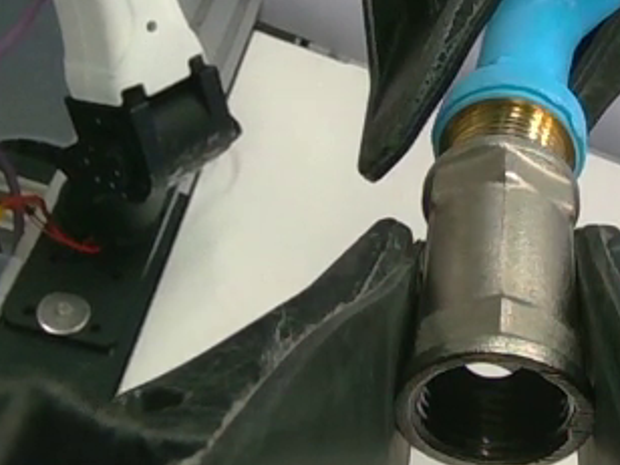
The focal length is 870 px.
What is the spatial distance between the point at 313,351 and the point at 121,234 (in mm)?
554

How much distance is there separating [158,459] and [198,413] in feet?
0.088

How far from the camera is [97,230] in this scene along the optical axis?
2.063 feet

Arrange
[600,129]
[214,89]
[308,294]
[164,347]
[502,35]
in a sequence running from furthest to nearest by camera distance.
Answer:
[600,129] → [164,347] → [214,89] → [502,35] → [308,294]

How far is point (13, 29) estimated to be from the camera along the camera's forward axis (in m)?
0.717

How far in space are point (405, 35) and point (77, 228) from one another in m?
0.459

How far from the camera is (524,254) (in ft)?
0.384

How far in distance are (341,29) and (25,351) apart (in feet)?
1.346

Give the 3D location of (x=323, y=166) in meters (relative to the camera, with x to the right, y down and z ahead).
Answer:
(0.013, -0.055, 0.731)

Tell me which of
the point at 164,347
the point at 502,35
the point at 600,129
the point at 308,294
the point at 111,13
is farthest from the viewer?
the point at 600,129

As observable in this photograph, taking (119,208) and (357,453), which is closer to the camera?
(357,453)

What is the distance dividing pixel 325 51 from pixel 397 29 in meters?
0.623

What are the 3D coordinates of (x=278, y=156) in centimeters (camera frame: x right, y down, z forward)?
(-2.3, -6.3, 72.6)

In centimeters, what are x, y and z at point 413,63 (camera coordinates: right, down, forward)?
(2.2, -3.6, 18.6)

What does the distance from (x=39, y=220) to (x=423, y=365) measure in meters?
0.553

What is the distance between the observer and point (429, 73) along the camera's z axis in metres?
0.178

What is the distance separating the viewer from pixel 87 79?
0.529 meters

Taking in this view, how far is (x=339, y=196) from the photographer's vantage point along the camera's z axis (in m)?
0.718

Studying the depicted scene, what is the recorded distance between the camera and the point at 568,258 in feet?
0.398

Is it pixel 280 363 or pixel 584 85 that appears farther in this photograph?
pixel 584 85

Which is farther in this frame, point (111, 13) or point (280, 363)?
point (111, 13)

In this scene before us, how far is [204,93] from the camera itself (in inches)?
21.65

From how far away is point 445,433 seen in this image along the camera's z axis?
0.396 ft
